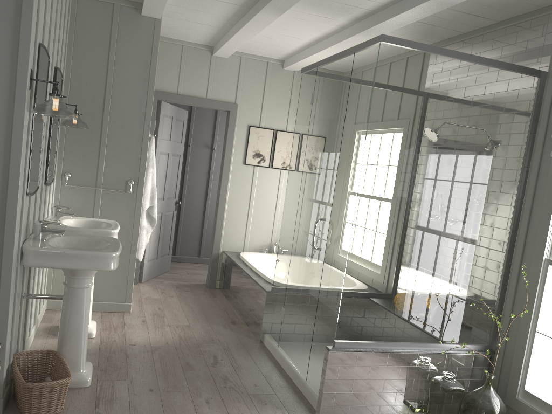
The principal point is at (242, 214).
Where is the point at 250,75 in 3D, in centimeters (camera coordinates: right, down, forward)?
(9, -161, 552)

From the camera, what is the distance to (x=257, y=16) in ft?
12.4

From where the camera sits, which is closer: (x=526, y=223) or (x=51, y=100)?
(x=51, y=100)

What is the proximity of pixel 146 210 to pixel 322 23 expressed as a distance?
2313 millimetres

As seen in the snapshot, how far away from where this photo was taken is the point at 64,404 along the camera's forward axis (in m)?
2.77

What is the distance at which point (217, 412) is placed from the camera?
2902 millimetres

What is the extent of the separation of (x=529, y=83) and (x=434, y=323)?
1.68 meters

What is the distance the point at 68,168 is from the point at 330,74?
2367 millimetres

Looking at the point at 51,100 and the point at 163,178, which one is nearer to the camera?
the point at 51,100

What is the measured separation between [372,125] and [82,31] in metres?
2.67

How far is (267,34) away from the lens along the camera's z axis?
4598 mm

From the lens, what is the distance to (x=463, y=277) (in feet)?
10.4

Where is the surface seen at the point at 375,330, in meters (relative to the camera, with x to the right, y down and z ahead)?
(0.85, 0.74, 3.04)

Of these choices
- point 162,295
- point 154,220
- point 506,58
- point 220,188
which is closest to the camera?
point 506,58

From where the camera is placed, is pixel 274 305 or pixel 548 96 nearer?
pixel 548 96

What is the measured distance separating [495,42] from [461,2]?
1.68 ft

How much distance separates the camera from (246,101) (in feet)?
18.2

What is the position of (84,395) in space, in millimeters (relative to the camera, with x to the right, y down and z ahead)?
(-960, 1100, 2897)

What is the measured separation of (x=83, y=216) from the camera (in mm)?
4261

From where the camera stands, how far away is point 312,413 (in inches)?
120

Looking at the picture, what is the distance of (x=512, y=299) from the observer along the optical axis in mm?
3152

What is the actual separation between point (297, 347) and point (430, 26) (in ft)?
8.89

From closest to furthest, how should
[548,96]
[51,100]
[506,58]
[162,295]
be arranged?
[51,100] < [548,96] < [506,58] < [162,295]
